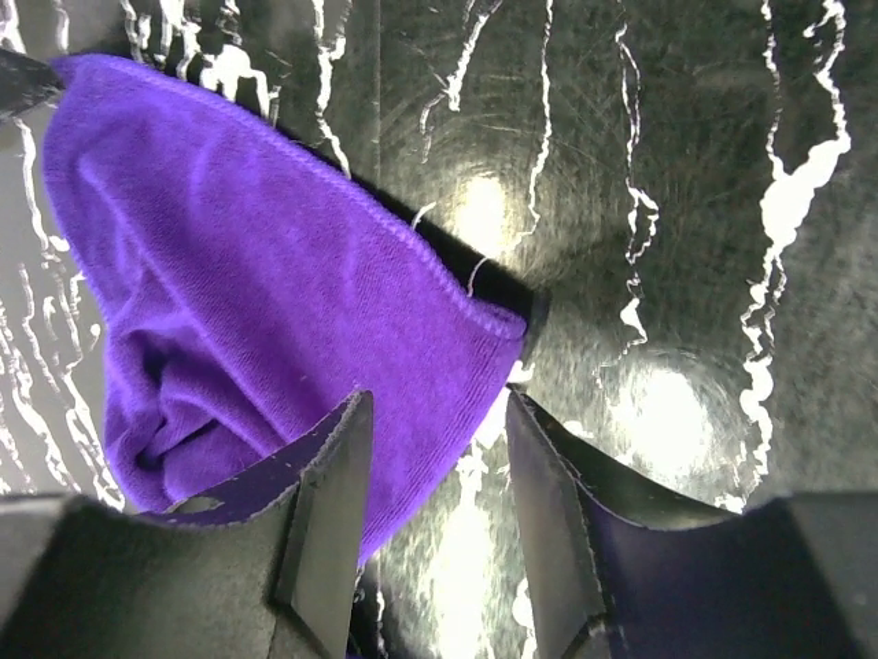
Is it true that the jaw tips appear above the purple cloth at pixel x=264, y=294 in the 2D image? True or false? false
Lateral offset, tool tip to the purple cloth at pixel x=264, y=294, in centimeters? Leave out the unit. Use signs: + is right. -7.0
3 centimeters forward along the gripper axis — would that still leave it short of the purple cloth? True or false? true
